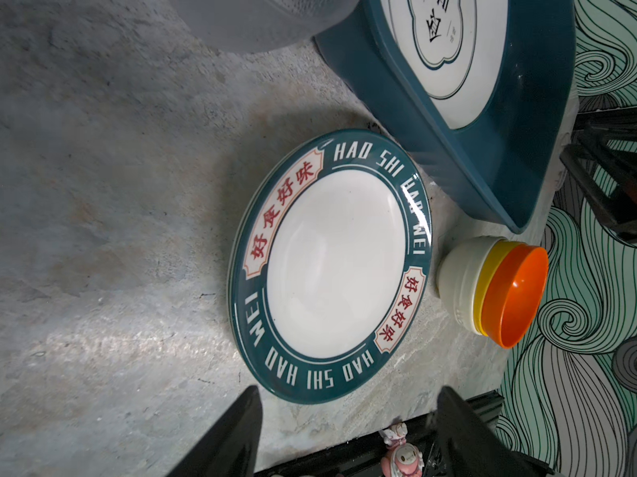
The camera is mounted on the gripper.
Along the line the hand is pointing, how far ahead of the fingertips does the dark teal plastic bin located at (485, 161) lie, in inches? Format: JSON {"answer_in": 12.8}
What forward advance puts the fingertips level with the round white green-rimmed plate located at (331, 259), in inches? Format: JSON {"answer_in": 5.2}
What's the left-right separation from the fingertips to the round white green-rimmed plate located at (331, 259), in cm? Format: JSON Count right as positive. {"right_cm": -1.2}
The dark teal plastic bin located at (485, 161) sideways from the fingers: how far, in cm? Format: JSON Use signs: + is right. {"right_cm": 19.9}
